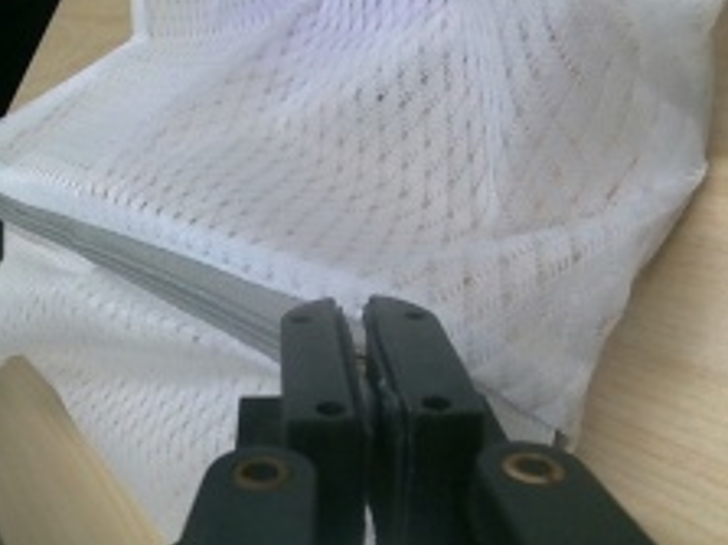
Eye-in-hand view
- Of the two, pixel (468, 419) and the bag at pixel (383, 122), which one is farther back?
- the bag at pixel (383, 122)
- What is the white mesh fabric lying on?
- A light wooden surface
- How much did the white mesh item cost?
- I can't tell its price from the photo.
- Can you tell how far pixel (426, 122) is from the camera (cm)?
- approx. 16.9 centimetres
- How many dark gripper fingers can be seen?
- There are two dark gripper fingers.
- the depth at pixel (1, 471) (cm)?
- approx. 32.1 centimetres
